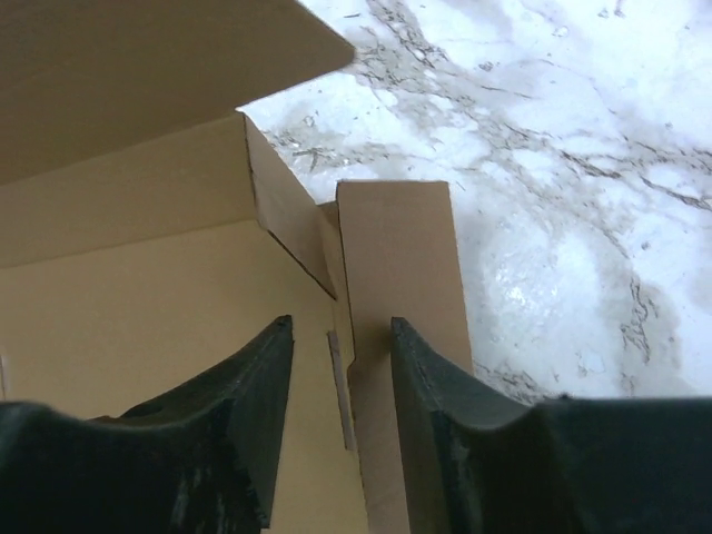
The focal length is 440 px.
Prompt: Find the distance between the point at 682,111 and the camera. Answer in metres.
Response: 0.214 metres

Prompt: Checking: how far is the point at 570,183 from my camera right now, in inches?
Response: 8.9 inches

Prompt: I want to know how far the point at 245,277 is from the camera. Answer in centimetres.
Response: 24.4 centimetres

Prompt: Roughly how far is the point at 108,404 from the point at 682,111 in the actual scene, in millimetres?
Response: 364 millimetres

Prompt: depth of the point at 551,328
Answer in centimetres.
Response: 22.9 centimetres

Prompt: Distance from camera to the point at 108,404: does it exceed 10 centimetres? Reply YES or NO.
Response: YES

